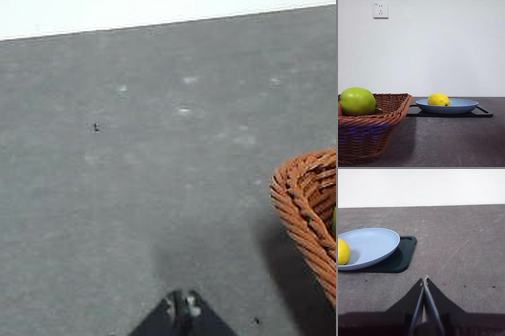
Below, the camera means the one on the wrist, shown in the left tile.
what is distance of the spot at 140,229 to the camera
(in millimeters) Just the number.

384

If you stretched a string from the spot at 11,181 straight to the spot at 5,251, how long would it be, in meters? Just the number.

0.088

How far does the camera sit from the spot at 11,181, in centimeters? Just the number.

45.0

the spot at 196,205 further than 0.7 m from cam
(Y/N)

N

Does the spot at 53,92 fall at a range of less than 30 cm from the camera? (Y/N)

N

